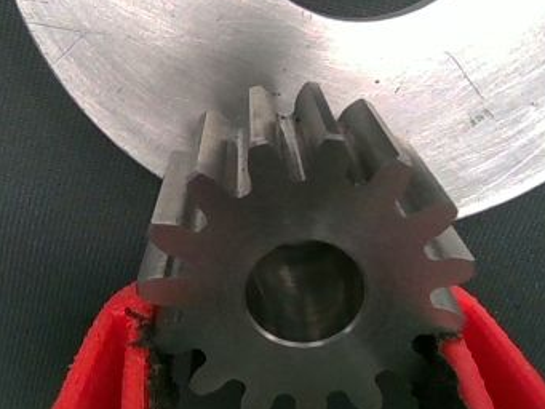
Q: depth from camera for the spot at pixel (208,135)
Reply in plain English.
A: It's about 8.9 centimeters away.
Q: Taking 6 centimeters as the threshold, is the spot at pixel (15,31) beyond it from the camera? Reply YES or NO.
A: YES
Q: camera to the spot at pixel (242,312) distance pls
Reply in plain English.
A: That's 7.9 centimeters.
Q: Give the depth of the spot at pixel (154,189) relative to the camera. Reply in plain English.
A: Roughly 12.9 centimeters.
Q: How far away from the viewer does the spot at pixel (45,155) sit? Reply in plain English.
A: It's roughly 12.6 centimeters from the lens.
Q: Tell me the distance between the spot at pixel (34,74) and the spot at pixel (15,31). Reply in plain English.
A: Best guess: 0.9 centimeters.
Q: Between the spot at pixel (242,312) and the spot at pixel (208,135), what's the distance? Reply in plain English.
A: Roughly 2.6 centimeters.
